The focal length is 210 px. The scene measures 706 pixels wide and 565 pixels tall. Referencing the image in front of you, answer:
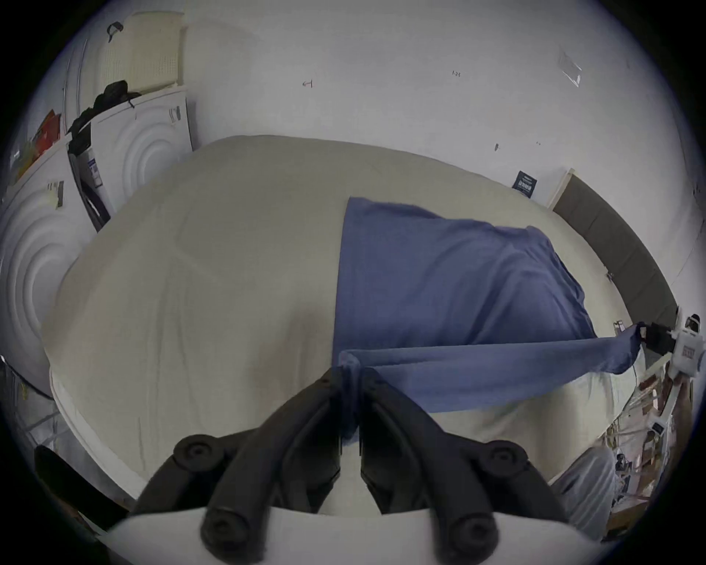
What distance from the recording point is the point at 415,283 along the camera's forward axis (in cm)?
28.7

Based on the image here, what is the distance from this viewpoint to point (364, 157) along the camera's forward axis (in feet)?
2.12

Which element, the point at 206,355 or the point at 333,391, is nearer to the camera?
the point at 333,391

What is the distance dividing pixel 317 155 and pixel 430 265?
548mm

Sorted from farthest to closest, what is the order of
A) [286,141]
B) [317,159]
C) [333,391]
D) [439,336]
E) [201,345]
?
[286,141], [317,159], [439,336], [201,345], [333,391]

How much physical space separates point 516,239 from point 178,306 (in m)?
0.67

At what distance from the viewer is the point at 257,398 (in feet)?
0.56

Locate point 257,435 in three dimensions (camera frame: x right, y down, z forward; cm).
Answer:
(-3.3, 5.2, 5.4)

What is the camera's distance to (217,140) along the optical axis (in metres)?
0.73

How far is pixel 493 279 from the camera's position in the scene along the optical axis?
31.4 cm

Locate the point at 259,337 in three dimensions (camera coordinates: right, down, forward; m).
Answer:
(-0.104, 0.059, 0.211)

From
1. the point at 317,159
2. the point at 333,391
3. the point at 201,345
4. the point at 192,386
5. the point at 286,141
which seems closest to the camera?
the point at 333,391

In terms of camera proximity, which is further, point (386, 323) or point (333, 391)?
point (386, 323)

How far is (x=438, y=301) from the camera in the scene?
0.27 metres

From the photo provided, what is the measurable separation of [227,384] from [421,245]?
338 millimetres

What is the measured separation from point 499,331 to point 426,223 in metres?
0.23

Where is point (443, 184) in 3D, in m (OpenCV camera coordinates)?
(0.292, -0.322, 0.592)

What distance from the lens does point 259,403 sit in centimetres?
16.9

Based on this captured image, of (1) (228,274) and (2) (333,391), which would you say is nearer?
(2) (333,391)

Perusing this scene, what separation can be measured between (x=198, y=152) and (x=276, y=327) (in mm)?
917

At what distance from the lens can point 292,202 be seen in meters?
0.38

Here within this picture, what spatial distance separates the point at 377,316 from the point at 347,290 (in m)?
0.05

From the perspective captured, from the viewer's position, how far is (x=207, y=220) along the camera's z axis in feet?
1.05
